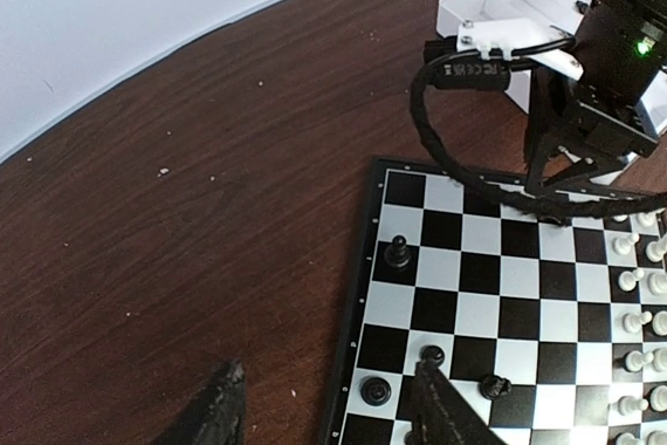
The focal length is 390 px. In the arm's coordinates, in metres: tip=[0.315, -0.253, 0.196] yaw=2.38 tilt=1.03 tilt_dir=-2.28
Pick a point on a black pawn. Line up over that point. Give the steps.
Black pawn: pixel (376, 389)
Going straight down, the gripper lands at: (353, 400)
Gap right in the picture ≈ 0.015 m
Gap up in the picture ≈ 0.007 m
Picture right, in the arm's axes = (cos(yaw), sin(yaw)) = (cos(2.38), sin(2.38)) = (-0.724, 0.690)
Picture up, in the arm's axes = (-sin(yaw), cos(yaw)) = (-0.690, -0.724)
Move = gap right × picture right + gap up × picture up = 0.015 × (-0.724, 0.690) + 0.007 × (-0.690, -0.724) = (-0.016, 0.005) m
New position = tip + move = (0.315, -0.253) + (-0.016, 0.005) = (0.299, -0.248) m
Distance to move = √((-0.016)² + 0.005²) = 0.017 m
Lined up before the move (within 0.02 m)? 0.017 < 0.02, so yes
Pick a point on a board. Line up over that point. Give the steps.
Board: pixel (516, 293)
Going straight down, the gripper lands at: (353, 400)
Gap right in the picture ≈ 0.120 m
Gap up in the picture ≈ 0.066 m
Picture right, in the arm's axes = (cos(yaw), sin(yaw)) = (cos(2.38), sin(2.38)) = (-0.724, 0.690)
Picture up, in the arm's axes = (-sin(yaw), cos(yaw)) = (-0.690, -0.724)
Move = gap right × picture right + gap up × picture up = 0.120 × (-0.724, 0.690) + 0.066 × (-0.690, -0.724) = (-0.132, 0.035) m
New position = tip + move = (0.315, -0.253) + (-0.132, 0.035) = (0.183, -0.218) m
Distance to move = √((-0.132)² + 0.035²) = 0.137 m
Lined up before the move (within 0.02 m)? 0.137 ≥ 0.02, so no
